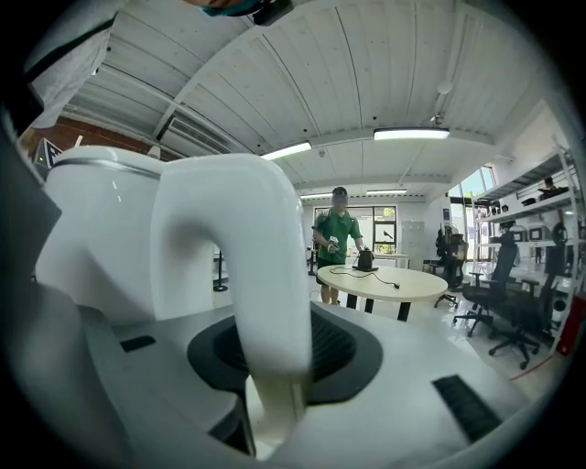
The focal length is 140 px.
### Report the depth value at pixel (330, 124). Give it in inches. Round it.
Around 68 inches.

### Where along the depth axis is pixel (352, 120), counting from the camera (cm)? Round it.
Around 157 centimeters.

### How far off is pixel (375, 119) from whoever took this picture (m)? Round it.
Around 1.45 meters.

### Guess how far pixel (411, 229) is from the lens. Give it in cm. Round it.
Around 345 centimeters.

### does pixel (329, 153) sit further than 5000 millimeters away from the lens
No.

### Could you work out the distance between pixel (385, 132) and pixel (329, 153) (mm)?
Around 1260 millimeters.

